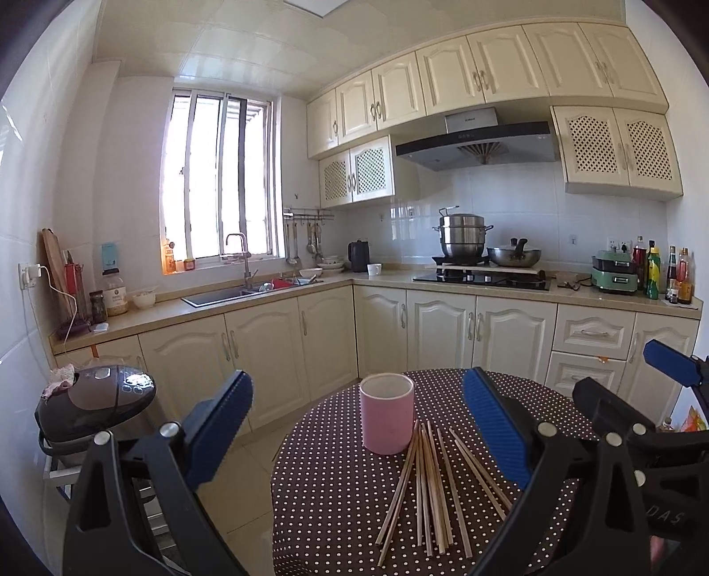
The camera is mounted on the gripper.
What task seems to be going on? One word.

Tidying

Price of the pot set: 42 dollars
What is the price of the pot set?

42 dollars

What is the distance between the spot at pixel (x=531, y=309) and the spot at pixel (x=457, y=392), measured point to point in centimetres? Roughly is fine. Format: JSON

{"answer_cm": 71}

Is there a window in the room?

Yes, there is.

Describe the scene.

This is a kitchen with cream cabinets, a sink below a bright window, and a stove with pots under a dark range hood. In front, a round table with a dark polka-dot cover holds a pink cylindrical container and a scattered pile of chopsticks. Black gripper arms with blue pads reach in from both sides.

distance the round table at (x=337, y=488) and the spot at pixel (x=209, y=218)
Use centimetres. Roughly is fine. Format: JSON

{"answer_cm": 174}

